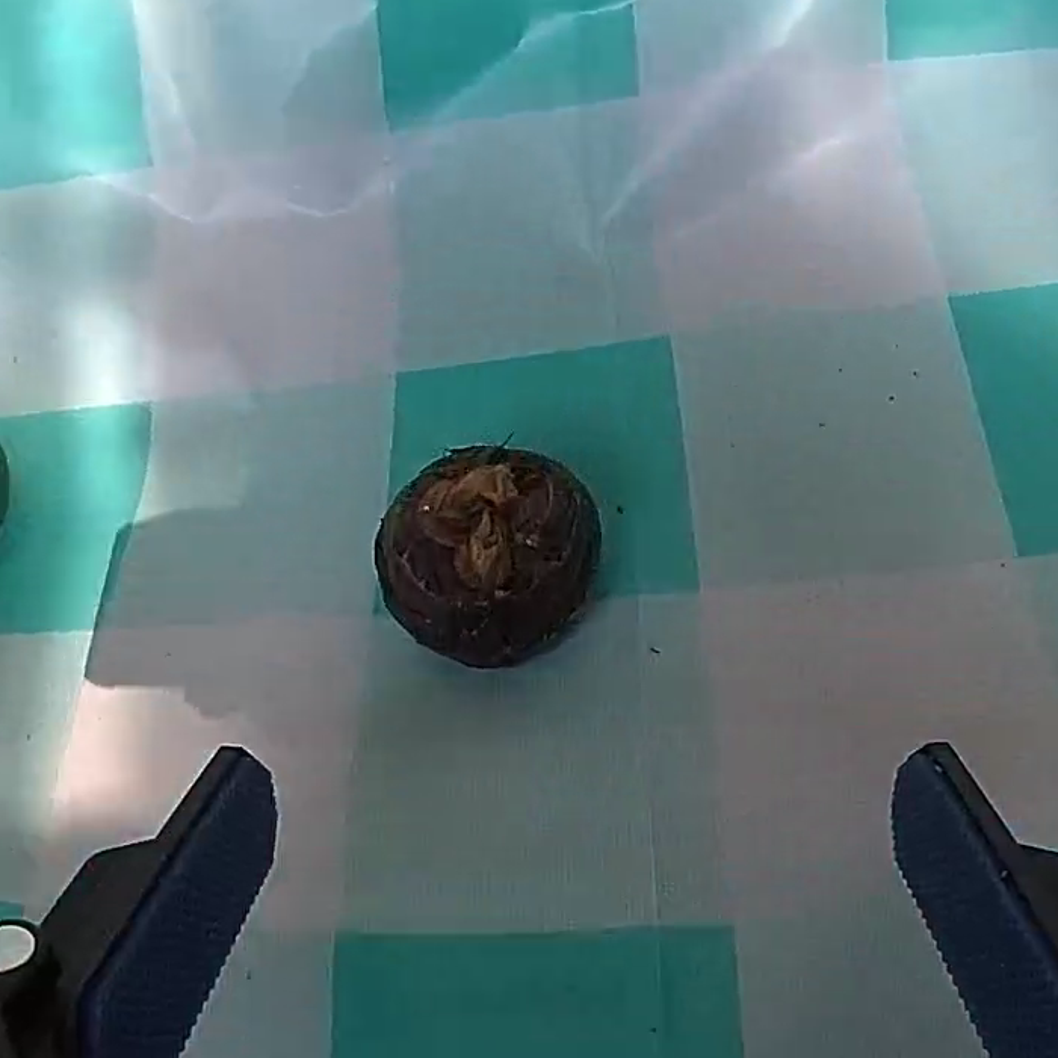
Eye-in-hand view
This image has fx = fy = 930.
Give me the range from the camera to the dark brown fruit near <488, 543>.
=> About 14 cm from the camera.
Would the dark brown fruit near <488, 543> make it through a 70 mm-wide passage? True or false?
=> true
